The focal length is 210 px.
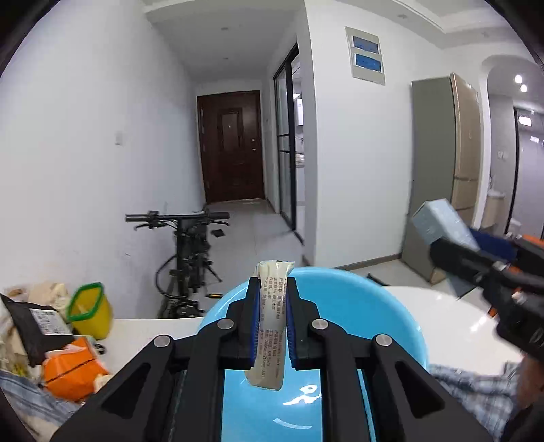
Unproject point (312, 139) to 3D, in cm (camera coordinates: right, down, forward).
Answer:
(29.3, -66.0, 140.2)

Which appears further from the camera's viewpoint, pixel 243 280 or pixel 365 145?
pixel 243 280

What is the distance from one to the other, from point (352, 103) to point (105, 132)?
1.604 m

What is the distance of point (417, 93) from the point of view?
115.9cm

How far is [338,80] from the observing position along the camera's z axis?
116.6cm

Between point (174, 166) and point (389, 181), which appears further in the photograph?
point (174, 166)

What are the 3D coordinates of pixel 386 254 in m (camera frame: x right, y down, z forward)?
(1.135, 0.243, 1.837)

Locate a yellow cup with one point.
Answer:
(89, 311)

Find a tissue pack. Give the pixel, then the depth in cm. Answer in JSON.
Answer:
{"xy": [270, 325], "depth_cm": 10.5}

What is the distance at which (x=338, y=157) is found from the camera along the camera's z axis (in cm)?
139.9

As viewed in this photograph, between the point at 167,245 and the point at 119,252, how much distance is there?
79.9 centimetres

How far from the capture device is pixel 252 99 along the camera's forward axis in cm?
340.5

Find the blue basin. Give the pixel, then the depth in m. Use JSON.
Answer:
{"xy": [340, 306], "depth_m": 0.325}

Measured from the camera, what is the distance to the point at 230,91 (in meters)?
3.257

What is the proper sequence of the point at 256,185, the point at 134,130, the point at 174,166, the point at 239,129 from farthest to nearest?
the point at 256,185 → the point at 239,129 → the point at 174,166 → the point at 134,130

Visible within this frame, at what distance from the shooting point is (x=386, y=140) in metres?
1.389

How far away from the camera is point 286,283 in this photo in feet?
0.361

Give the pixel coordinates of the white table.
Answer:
[458,316]

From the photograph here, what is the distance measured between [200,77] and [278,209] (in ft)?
9.081

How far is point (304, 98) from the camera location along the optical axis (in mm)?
1373

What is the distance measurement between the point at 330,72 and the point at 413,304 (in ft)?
4.908
